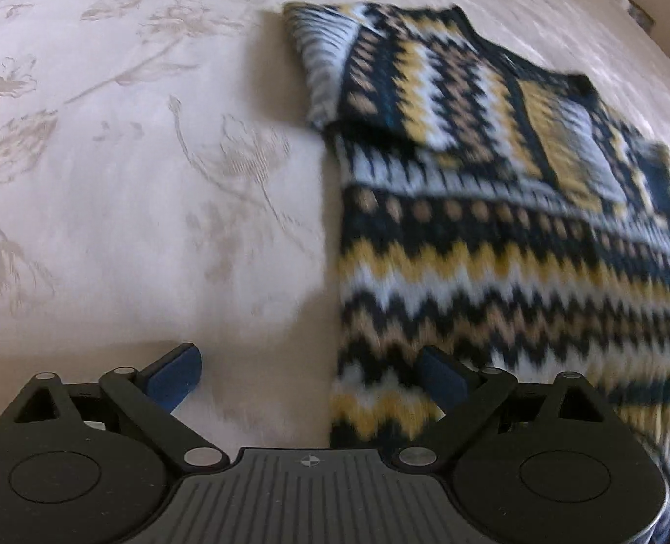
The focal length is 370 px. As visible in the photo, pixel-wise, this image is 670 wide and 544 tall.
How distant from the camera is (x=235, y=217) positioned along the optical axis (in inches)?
6.13

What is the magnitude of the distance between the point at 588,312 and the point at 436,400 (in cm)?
13.3

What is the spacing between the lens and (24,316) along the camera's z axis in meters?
0.106

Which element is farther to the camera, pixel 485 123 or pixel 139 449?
pixel 485 123

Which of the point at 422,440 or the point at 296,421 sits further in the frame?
the point at 296,421

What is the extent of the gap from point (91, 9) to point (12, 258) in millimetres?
226

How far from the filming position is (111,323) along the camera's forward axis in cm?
12.0

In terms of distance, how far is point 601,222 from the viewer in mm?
217

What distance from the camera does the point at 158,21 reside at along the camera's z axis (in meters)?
0.192

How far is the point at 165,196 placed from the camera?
14.9 centimetres

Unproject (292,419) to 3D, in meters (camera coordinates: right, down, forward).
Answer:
(-0.015, 0.054, 0.125)

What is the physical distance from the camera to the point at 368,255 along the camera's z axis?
162mm

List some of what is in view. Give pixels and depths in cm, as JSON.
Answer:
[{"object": "patterned sweater", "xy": [484, 214], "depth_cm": 18.7}, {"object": "bedspread", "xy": [118, 185], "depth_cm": 14.3}]

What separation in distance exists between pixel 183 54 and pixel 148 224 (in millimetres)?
122

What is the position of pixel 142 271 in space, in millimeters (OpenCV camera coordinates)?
(-77, 0, 133)

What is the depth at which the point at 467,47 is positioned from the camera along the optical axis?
0.260 meters

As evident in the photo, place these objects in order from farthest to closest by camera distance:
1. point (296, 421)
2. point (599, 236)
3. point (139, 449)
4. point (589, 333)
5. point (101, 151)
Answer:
1. point (599, 236)
2. point (589, 333)
3. point (101, 151)
4. point (296, 421)
5. point (139, 449)

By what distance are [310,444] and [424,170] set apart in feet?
0.483
